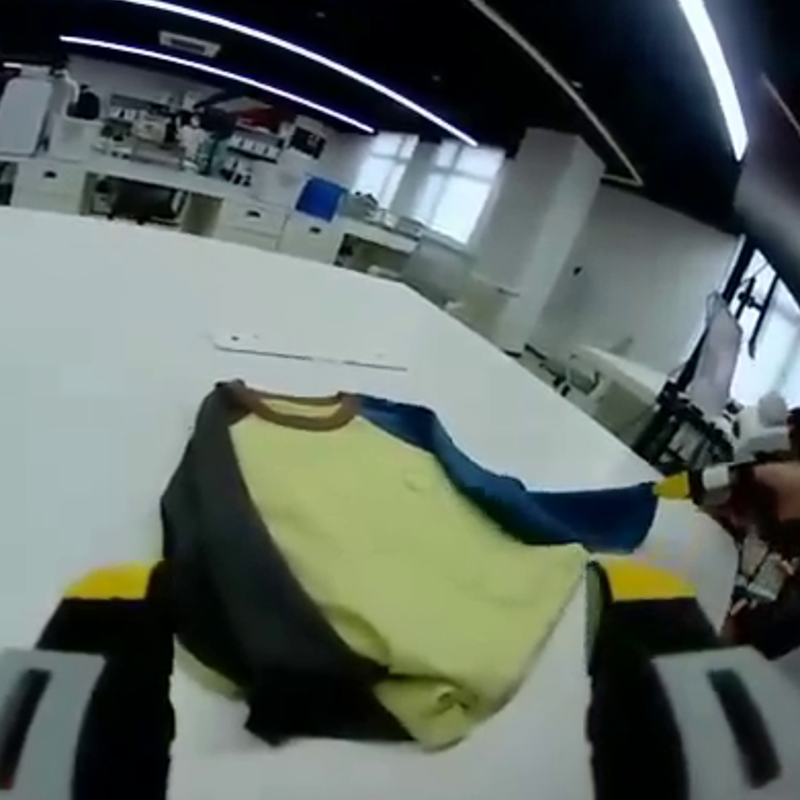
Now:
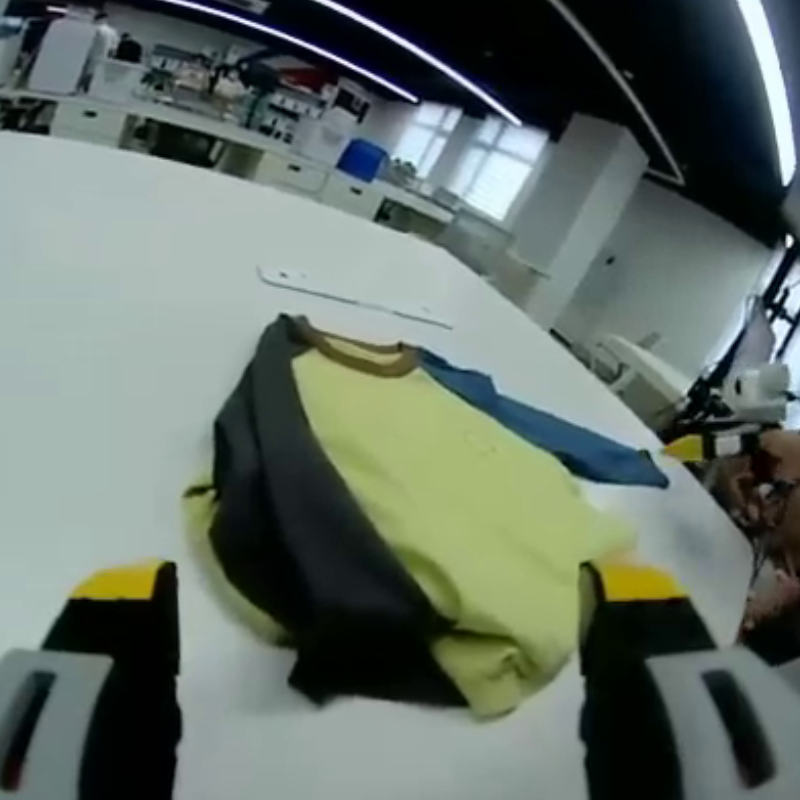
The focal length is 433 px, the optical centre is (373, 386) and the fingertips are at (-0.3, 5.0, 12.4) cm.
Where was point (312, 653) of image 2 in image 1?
[259, 703]
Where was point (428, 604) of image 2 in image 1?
[357, 656]
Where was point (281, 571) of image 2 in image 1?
[223, 633]
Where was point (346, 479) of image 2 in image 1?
[279, 542]
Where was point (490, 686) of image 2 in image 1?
[433, 721]
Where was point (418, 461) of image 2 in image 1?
[355, 514]
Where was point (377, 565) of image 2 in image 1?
[306, 623]
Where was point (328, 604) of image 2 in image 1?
[266, 661]
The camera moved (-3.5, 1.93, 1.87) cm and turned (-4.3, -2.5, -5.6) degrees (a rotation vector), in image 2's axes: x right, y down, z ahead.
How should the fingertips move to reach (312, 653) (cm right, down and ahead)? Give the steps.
Match in image 1: (259, 703)
Lens distortion: too large to triangulate
Estimated depth ≈ 15.5 cm
Right of the camera ≈ -2.6 cm
Down from the camera ≈ 11.2 cm
Offset = (right, down, depth) - fingertips = (-2.6, 11.2, 15.5) - (-0.3, 5.0, 12.4) = (-2.3, 6.2, 3.1) cm
Between the fingers? no
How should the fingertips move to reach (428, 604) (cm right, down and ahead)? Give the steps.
Match in image 1: (357, 656)
Lens distortion: too large to triangulate
Estimated depth ≈ 16.0 cm
Right of the camera ≈ 2.2 cm
Down from the camera ≈ 8.9 cm
Offset = (right, down, depth) - fingertips = (2.2, 8.9, 16.0) - (-0.3, 5.0, 12.4) = (2.5, 3.9, 3.6) cm
Between the fingers? no
